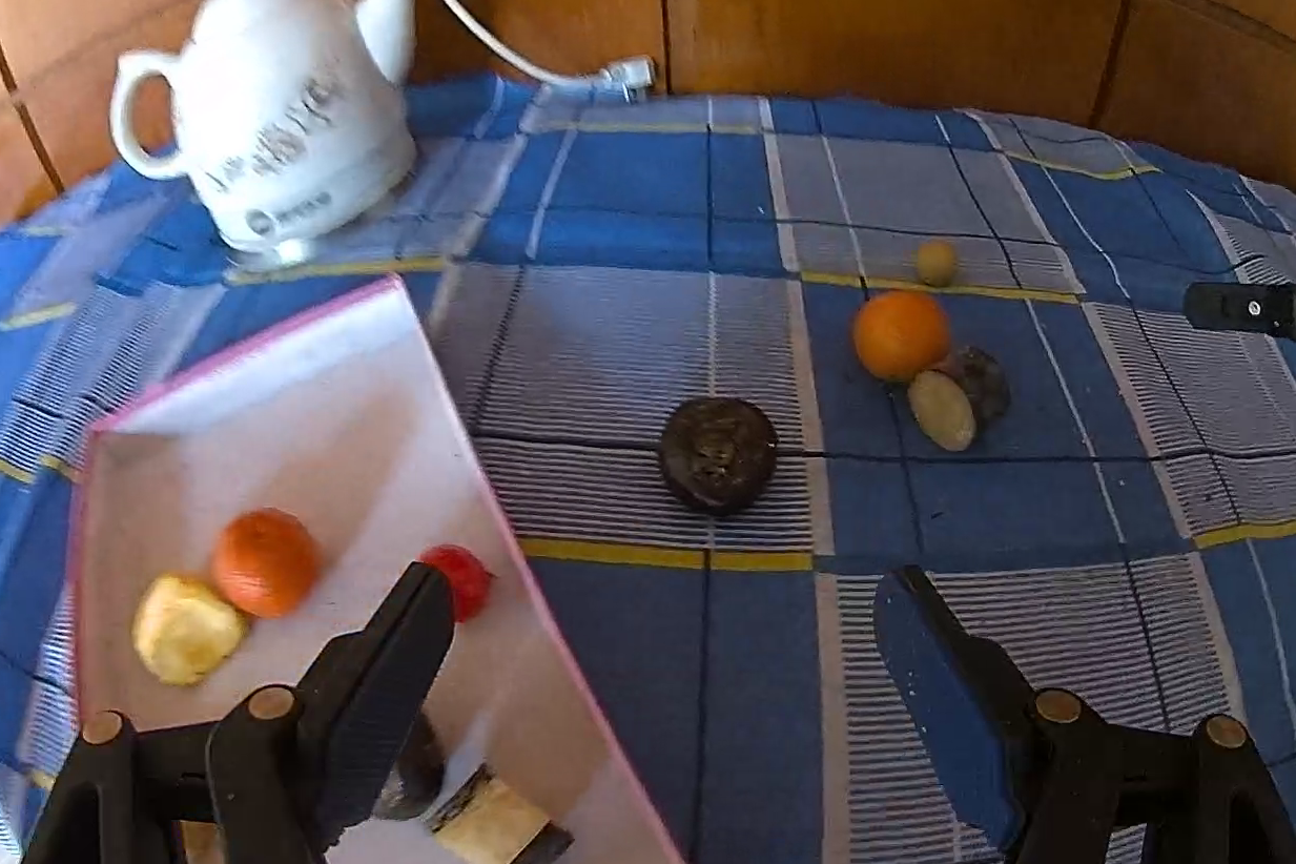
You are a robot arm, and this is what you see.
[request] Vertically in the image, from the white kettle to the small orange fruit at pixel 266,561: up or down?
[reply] Down.
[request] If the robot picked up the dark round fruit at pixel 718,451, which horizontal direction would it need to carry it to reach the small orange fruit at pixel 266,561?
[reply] Left.
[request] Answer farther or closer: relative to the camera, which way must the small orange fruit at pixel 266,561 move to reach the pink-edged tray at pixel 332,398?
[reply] Farther.
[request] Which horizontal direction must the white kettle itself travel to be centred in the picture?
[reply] Right.
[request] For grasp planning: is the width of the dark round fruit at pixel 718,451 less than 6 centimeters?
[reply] Yes.
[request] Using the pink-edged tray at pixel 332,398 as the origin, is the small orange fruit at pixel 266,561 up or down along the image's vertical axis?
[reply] Down.
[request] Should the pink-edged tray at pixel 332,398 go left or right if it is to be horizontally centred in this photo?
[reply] Right.
